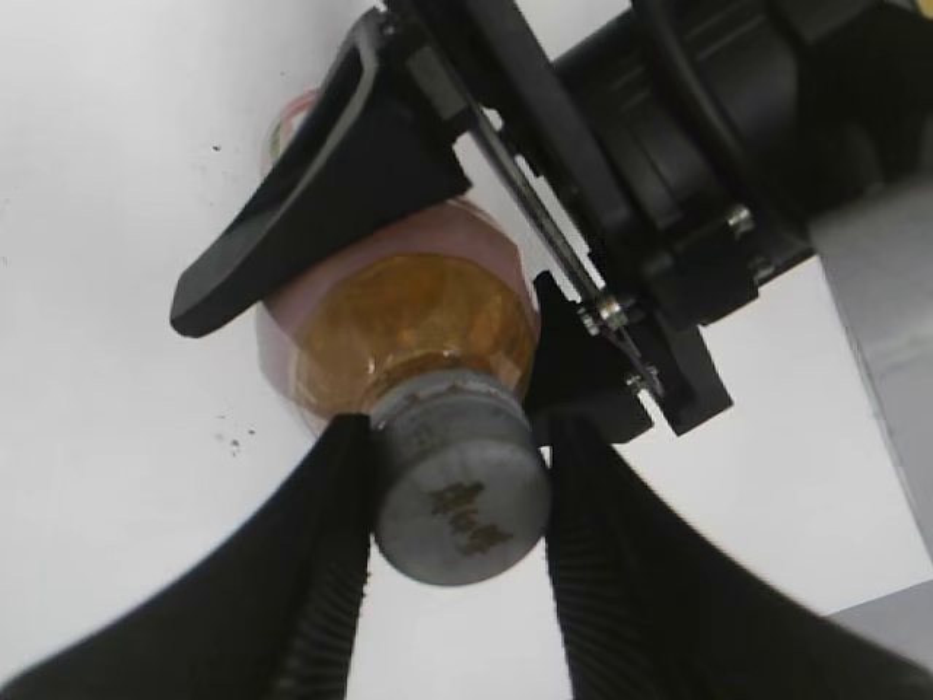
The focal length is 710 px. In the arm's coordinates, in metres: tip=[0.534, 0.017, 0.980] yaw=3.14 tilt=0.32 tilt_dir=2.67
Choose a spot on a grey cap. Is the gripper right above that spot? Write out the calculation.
Grey cap: at (459, 487)
Going straight down, the gripper lands at: (463, 473)
Gap right in the picture ≈ -0.004 m
Gap up in the picture ≈ 0.010 m
Picture right, in the arm's axes = (cos(yaw), sin(yaw)) = (cos(3.14), sin(3.14)) = (-1.000, 0.002)
Picture up, in the arm's axes = (-sin(yaw), cos(yaw)) = (-0.002, -1.000)
Move = gap right × picture right + gap up × picture up = -0.004 × (-1.000, 0.002) + 0.010 × (-0.002, -1.000) = (0.004, -0.010) m
New position = tip + move = (0.534, 0.017) + (0.004, -0.010) = (0.538, 0.007) m
Length of the move = √(0.004² + (-0.010)²) = 0.011 m
Lined up (within 0.02 m)? 0.011 < 0.02, so yes
